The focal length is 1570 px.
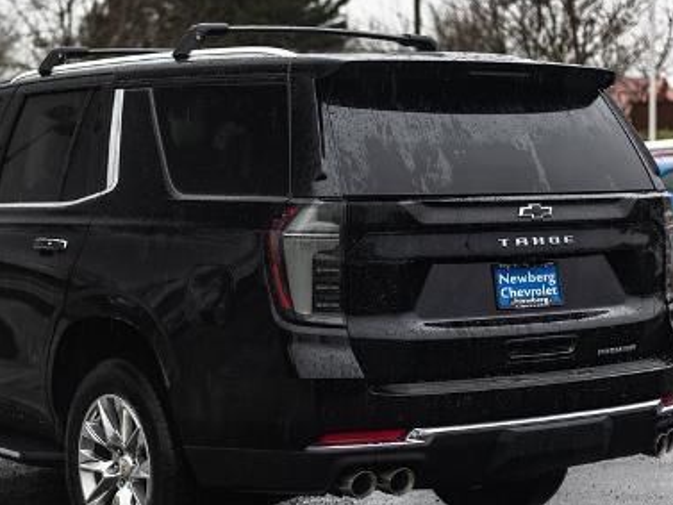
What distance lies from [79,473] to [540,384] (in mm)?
1755

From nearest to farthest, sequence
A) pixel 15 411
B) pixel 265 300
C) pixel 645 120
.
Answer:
pixel 265 300, pixel 15 411, pixel 645 120

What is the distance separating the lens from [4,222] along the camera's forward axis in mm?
6264

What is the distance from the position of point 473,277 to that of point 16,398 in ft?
6.80

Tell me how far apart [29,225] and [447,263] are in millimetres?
1849

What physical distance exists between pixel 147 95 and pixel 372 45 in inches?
1775

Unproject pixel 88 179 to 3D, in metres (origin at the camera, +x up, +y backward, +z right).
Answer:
(0.28, -5.91, -0.94)

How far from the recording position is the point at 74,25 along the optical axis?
1691 inches

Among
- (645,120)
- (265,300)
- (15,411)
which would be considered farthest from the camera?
(645,120)

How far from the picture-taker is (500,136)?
5.39m

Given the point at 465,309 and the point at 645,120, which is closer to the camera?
the point at 465,309

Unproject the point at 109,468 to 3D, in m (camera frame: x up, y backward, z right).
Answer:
(-0.78, -5.63, -0.82)

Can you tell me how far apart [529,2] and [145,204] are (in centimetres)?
2834

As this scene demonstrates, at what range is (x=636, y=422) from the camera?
549 cm

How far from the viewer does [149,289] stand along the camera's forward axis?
535cm

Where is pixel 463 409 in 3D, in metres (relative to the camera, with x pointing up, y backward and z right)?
(-0.50, -5.05, 0.41)

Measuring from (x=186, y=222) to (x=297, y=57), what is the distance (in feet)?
2.19

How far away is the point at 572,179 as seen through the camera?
552 centimetres

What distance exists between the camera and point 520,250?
5247 millimetres

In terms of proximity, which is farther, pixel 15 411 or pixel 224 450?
pixel 15 411

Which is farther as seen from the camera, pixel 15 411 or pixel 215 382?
pixel 15 411

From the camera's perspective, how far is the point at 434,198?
16.7 ft

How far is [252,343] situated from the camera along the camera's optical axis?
195 inches
